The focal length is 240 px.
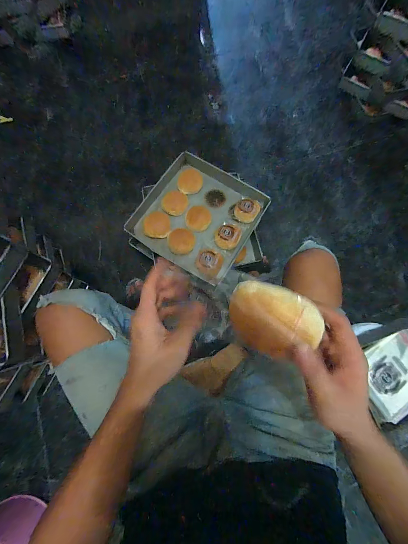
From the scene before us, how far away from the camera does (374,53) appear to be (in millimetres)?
1097

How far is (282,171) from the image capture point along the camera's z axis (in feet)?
3.747

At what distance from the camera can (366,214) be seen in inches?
39.85

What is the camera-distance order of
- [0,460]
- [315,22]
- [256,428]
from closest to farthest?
[256,428] < [0,460] < [315,22]

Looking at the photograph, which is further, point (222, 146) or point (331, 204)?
point (222, 146)

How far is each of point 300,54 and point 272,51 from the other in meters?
0.138

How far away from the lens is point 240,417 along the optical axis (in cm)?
44.8

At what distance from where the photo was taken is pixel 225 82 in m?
1.219

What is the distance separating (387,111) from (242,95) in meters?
0.701

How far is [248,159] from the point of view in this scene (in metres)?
1.215

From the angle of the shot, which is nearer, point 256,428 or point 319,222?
point 256,428

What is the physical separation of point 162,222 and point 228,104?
0.783 meters

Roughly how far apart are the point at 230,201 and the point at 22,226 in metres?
0.704

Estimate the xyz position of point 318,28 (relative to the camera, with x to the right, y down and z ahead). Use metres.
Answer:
(0.537, -1.139, 1.111)

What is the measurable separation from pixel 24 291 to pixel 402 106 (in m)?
1.634

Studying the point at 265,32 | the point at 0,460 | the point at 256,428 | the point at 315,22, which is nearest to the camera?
the point at 256,428

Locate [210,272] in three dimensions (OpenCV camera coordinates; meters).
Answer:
(0.024, 0.001, 0.841)

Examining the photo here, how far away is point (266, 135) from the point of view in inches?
46.32

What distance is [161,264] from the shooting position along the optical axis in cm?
33.9

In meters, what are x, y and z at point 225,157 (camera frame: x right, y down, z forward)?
(0.114, -0.601, 1.247)

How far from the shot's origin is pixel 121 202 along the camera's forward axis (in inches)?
41.42

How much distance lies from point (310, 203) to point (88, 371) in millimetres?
1112

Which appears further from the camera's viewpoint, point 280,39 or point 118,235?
point 280,39
